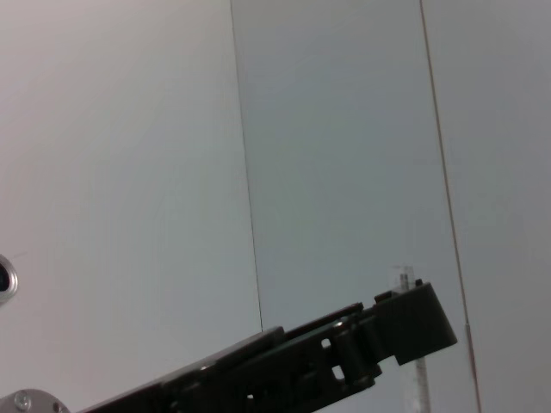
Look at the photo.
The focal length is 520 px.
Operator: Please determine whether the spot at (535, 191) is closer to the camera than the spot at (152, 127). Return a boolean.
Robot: true
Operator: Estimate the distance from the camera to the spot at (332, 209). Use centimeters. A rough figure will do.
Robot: 65
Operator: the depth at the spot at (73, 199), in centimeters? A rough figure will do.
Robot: 69
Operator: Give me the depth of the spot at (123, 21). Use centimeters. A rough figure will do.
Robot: 75
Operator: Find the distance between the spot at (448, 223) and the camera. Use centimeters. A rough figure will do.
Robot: 50
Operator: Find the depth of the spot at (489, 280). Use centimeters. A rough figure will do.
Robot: 46
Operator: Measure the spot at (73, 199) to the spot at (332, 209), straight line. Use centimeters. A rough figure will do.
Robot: 34
